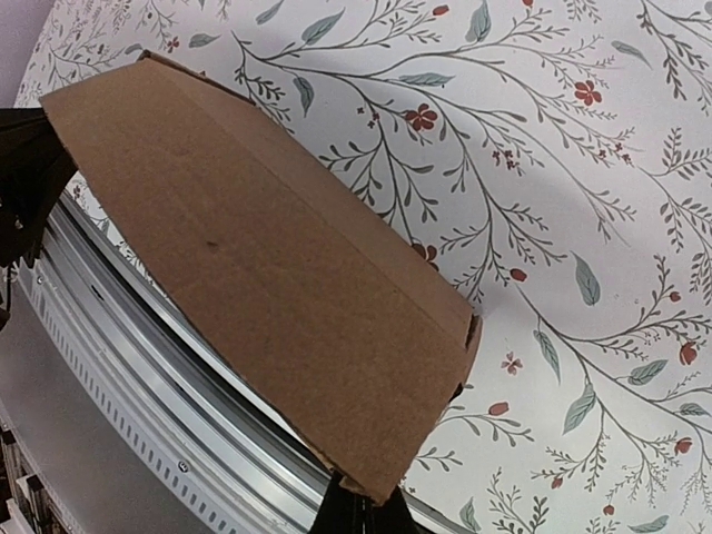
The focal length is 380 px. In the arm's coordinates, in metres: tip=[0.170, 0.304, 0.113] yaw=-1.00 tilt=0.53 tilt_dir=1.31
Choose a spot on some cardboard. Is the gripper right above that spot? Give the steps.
Cardboard: at (384, 366)
Going straight down, the gripper lands at: (433, 356)
Offset right in the image ~ 0.007 m (measured parallel to the ground, though from here the point appears left of the landing spot)
Offset up in the image ~ 0.029 m (measured parallel to the ground, though from here the point appears below the landing spot)
Image right, in the arm's axes = (cos(yaw), sin(yaw)) = (cos(-1.00), sin(-1.00)) = (0.540, -0.841)
Image up, in the arm's axes = (-sin(yaw), cos(yaw)) = (0.841, 0.540)
Move = offset right * image right + offset up * image up = 0.007 * (0.540, -0.841) + 0.029 * (0.841, 0.540) = (0.028, 0.010) m
Target = tip + move = (0.170, 0.304) + (0.028, 0.010) = (0.198, 0.314) m
Distance to move = sqrt(0.028**2 + 0.010**2) = 0.030 m
Lined up (within 0.02 m)? 0.030 >= 0.02, so no
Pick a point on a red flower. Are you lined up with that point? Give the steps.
Red flower: at (584, 94)
Going straight down, the gripper lands at: (433, 356)
Offset right in the image ~ 0.083 m
Offset up in the image ~ 0.132 m
Image right, in the arm's axes = (cos(yaw), sin(yaw)) = (cos(-1.00), sin(-1.00)) = (0.540, -0.841)
Image up, in the arm's axes = (-sin(yaw), cos(yaw)) = (0.841, 0.540)
Move = offset right * image right + offset up * image up = 0.083 * (0.540, -0.841) + 0.132 * (0.841, 0.540) = (0.156, 0.001) m
Target = tip + move = (0.170, 0.304) + (0.156, 0.001) = (0.326, 0.305) m
Distance to move = sqrt(0.156**2 + 0.001**2) = 0.156 m
Lined up (within 0.02 m)? 0.156 >= 0.02, so no
